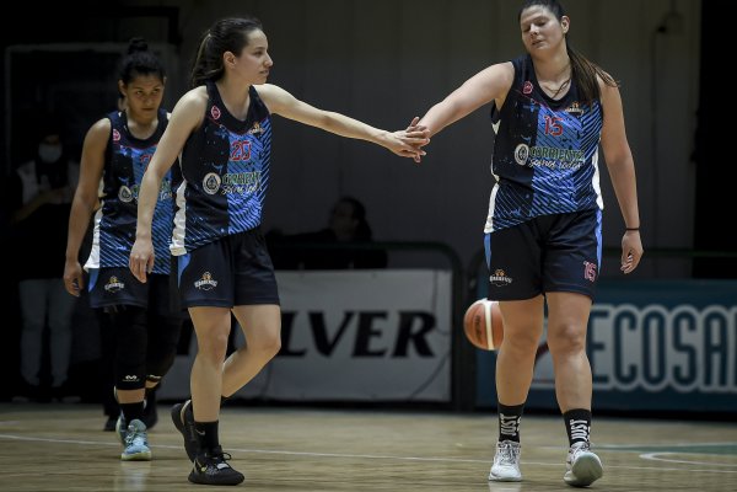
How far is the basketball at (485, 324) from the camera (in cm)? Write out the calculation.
Edges: (485, 298), (485, 350)
True span ≈ 31.3 cm
Span in pixels = 350 − 298 = 52 px
Focal length ≈ 2720 px
Depth = focal length × true span ÷ span in pixels = 2720 × 31.3 ÷ 52 = 1637.2 cm
